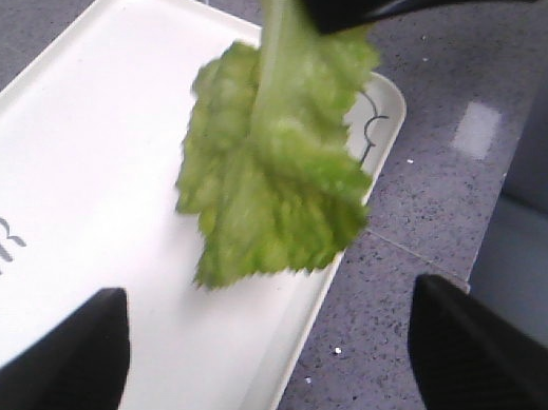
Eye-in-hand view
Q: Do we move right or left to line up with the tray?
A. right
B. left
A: B. left
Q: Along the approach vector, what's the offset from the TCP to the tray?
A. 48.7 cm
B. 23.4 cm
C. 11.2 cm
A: B. 23.4 cm
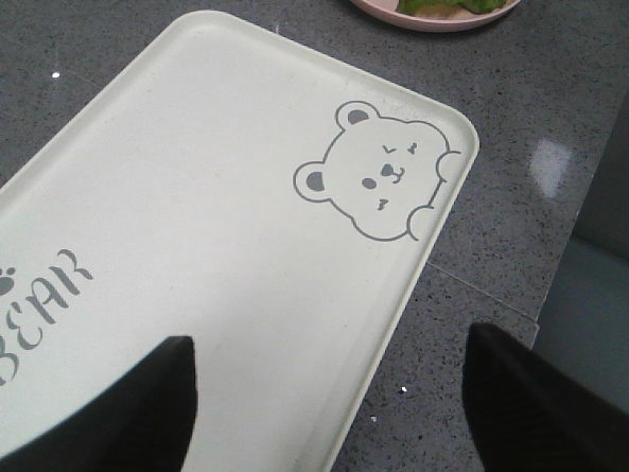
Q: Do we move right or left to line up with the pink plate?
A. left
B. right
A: B. right
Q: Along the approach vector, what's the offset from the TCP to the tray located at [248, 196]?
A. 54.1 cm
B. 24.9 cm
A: B. 24.9 cm
